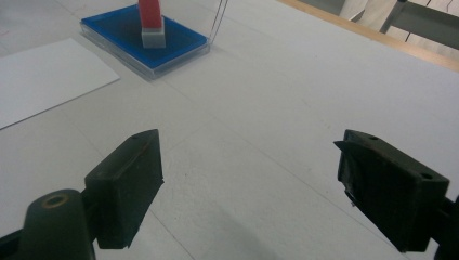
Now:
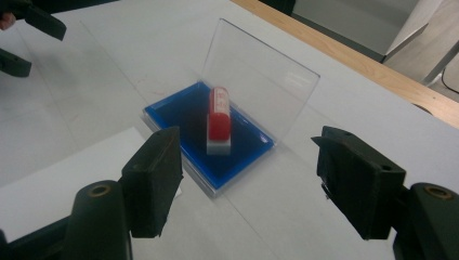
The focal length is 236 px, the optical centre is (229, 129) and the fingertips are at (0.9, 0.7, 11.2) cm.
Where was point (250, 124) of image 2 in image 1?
[185, 28]
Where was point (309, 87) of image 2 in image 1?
out of view
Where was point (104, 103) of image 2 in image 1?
[39, 23]
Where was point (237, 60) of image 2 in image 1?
out of view
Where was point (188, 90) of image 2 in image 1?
[127, 9]
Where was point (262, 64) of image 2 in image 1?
out of view
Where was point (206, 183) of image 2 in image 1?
[142, 65]
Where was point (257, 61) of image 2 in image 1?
out of view
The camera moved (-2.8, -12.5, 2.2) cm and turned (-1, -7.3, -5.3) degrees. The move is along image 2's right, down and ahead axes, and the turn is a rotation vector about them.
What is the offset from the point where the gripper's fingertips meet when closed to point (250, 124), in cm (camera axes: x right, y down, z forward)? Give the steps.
Match in image 1: (185, 28)
Lens distortion: small
Corrected for the turn = (185, 28) rotated by (1, 7.3, 5.3) degrees = (225, 22)
Disparity in y = 22 - 124 = -102 px
Pixels from centre = 22 - 129 = -107 px
Depth = (focal length × move down - pixels from centre × move ahead) / disparity = (236 × (-12.5) - (-107) × 2.2) / (-102) = (-2950 - (-235.4)) / (-102) = -2714.6 / (-102) = 26.6 cm
Right of the camera = (x - centre x) × depth / focal length = (250 - 229) × 26.6 / 236 = 2.4 cm
Down from the camera = (y - centre y) × depth / focal length = (124 - 129) × 26.6 / 236 = -0.6 cm
From the fingertips = (right, down, depth) - fingertips = (2.4, -0.6, 26.6) - (0.9, 0.7, 11.2) = (1.5, -1.3, 15.4) cm
Would the fingertips close on that exact spot? no
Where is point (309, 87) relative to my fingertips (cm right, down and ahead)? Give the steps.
Match in image 1: out of view, so can't triangulate
Estimated depth ≈ 22.4 cm
Right of the camera = (x - centre x) × depth / focal length = (309 - 229) × 22.4 / 236 = 7.6 cm
Down from the camera = (y - centre y) × depth / focal length = (87 - 129) × 22.4 / 236 = -4.0 cm
From the fingertips = (right, down, depth) - fingertips = (7.6, -4.0, 22.4) - (0.9, 0.7, 11.2) = (6.7, -4.7, 11.2) cm
Would the fingertips close on that exact spot? no
